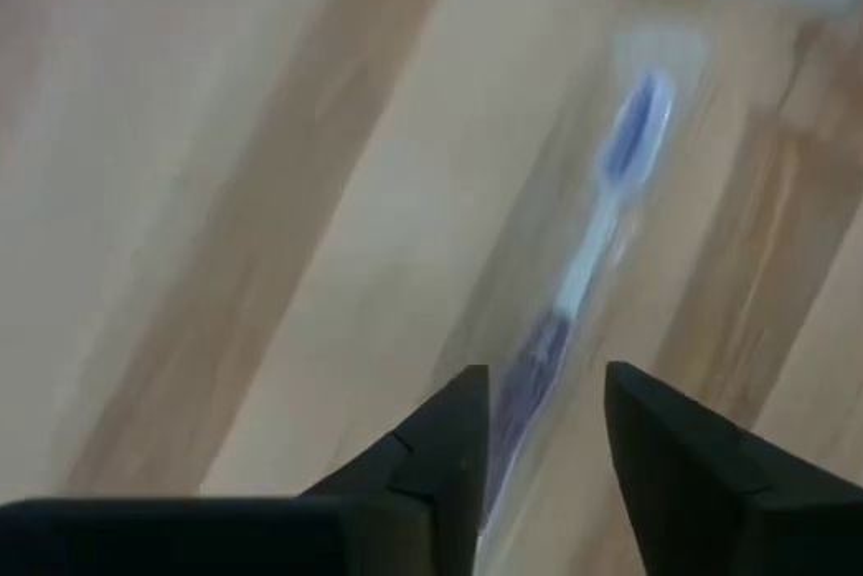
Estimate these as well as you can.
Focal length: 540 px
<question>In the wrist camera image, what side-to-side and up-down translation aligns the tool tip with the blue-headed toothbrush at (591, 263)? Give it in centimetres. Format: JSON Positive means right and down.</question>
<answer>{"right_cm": 1.4, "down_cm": -1.0}</answer>
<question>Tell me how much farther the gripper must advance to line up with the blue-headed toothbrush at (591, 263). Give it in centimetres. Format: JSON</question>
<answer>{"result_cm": 4.6}</answer>
